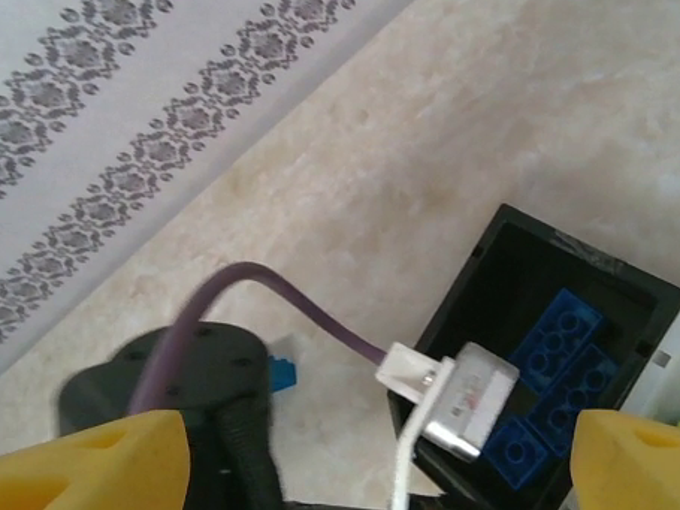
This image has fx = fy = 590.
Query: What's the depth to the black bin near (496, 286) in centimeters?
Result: The black bin near (496, 286) sits 38.9 cm from the camera.
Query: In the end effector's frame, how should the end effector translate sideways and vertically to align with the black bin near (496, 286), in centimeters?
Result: To center the black bin near (496, 286) on the tool axis, the gripper moves 8.0 cm right and 13.8 cm down.
